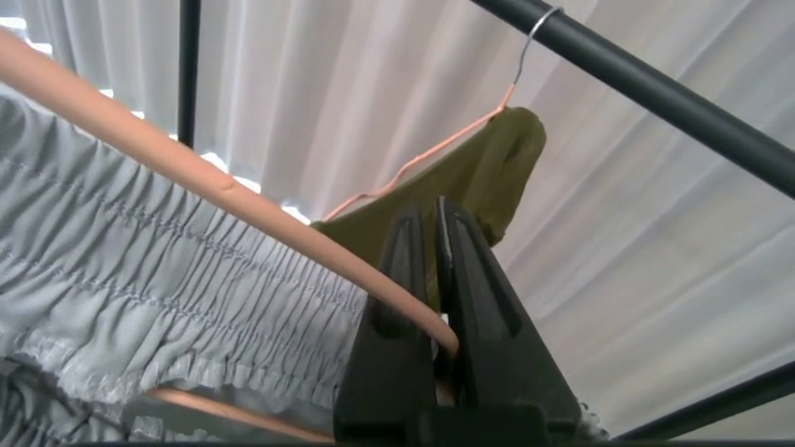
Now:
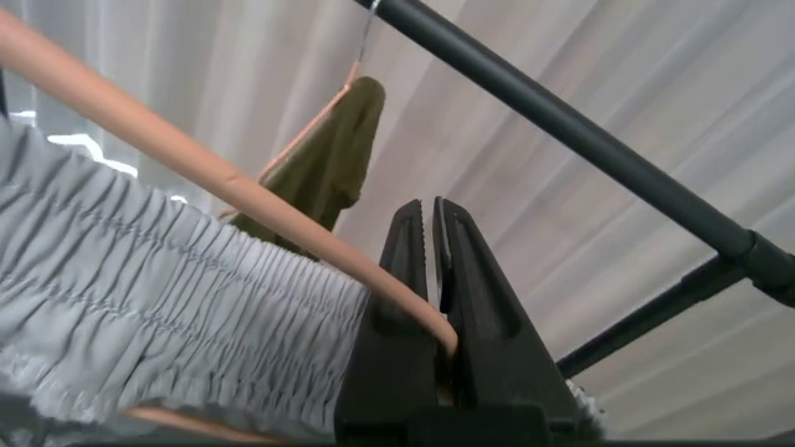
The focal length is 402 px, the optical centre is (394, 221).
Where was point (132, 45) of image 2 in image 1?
[266, 72]
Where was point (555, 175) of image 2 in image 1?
[681, 197]
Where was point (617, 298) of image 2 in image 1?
[755, 338]
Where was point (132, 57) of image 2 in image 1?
[265, 83]
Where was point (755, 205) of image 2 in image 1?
out of view
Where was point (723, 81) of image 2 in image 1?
out of view
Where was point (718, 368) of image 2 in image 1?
out of view
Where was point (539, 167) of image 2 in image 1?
[662, 187]
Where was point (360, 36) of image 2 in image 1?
[474, 57]
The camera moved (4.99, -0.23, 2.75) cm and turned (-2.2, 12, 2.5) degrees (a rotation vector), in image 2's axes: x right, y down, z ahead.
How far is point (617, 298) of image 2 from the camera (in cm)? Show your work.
In image 1: (755, 338)
Lens distortion: too large to triangulate
Estimated depth ≈ 109.9 cm
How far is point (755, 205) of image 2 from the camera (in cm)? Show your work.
In image 1: out of view, so can't triangulate
Estimated depth ≈ 88.3 cm
